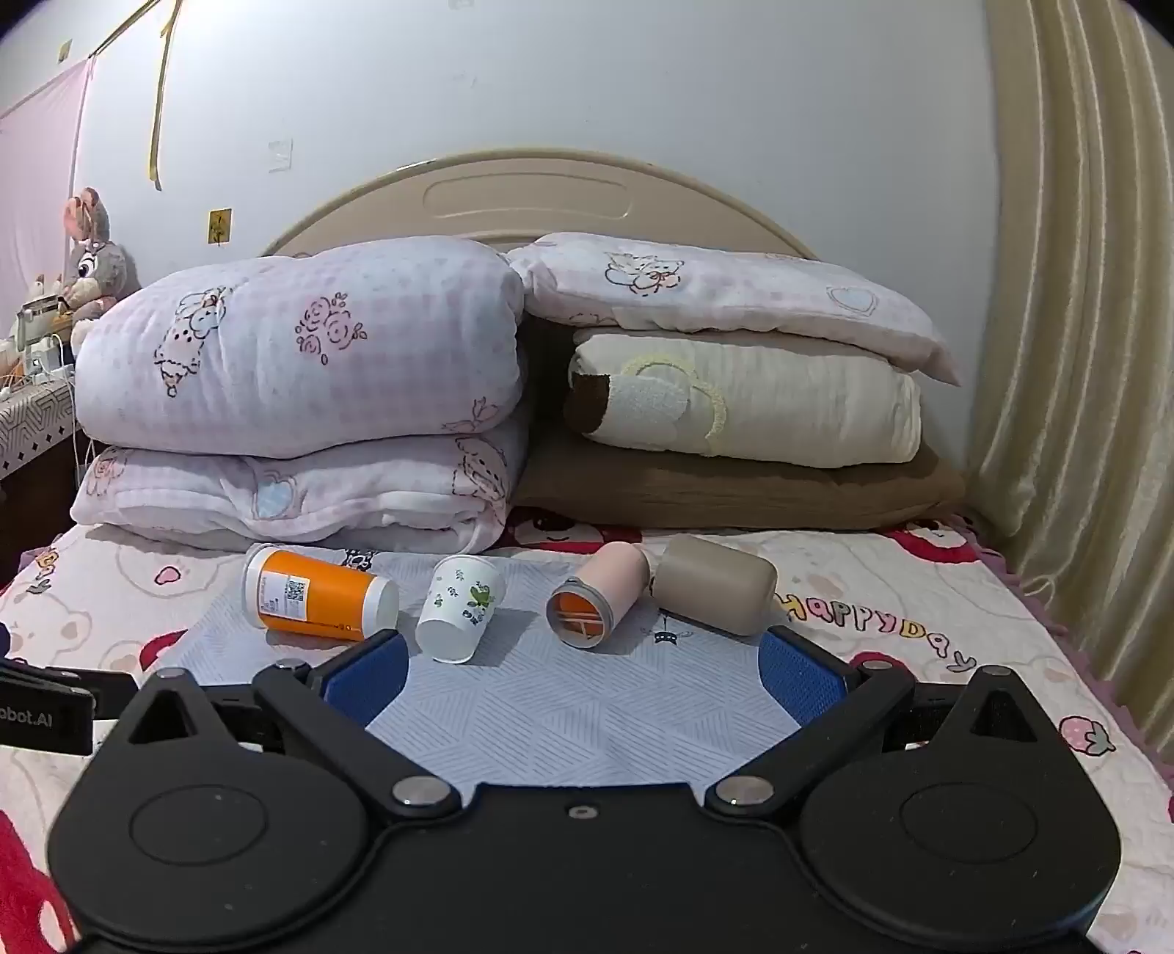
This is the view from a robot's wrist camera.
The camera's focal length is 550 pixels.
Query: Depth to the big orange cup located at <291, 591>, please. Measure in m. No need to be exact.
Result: 0.42 m
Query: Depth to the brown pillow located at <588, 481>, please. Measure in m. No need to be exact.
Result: 0.68 m
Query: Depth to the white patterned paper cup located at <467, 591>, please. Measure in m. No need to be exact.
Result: 0.45 m
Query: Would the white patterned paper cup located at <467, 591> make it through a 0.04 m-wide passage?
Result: no
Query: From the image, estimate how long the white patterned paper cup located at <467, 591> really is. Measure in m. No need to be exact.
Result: 0.10 m
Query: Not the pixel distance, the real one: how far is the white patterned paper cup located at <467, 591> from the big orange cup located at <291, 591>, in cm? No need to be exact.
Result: 16 cm
